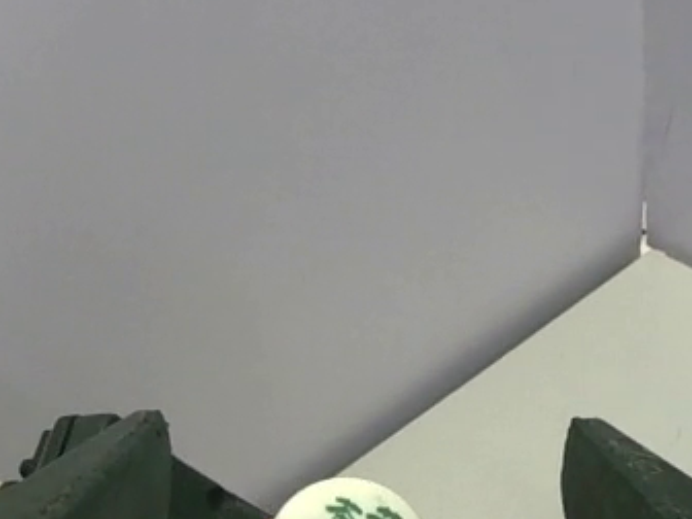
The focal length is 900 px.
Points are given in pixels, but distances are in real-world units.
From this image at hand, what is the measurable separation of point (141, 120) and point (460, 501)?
1.423 ft

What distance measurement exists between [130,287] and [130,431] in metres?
0.531

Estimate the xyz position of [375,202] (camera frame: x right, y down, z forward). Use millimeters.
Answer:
(26, -46, 749)

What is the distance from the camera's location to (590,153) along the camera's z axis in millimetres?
887

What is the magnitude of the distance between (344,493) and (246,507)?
100 millimetres

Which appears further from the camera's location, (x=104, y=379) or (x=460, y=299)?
(x=460, y=299)

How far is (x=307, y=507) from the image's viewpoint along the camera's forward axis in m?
0.161

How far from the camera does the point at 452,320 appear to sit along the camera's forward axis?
2.855ft

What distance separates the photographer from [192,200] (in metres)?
0.645

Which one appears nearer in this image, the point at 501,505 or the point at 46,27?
the point at 46,27

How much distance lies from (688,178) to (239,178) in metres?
0.493

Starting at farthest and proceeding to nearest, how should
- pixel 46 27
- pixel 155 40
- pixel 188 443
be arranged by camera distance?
1. pixel 188 443
2. pixel 155 40
3. pixel 46 27

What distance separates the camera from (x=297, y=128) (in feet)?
2.210

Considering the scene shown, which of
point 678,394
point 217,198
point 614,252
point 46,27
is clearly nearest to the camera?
point 46,27

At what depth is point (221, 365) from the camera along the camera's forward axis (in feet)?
2.377

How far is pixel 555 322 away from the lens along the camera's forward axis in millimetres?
946

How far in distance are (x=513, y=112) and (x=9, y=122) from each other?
434 mm

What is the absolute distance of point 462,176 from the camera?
797 mm

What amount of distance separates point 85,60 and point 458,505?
19.13 inches

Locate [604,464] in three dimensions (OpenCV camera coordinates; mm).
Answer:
(33, 27, 113)

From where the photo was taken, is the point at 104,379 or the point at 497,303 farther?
the point at 497,303

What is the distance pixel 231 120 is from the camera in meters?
0.639

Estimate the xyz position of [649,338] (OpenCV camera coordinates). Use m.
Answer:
(0.310, 0.081, 0.896)
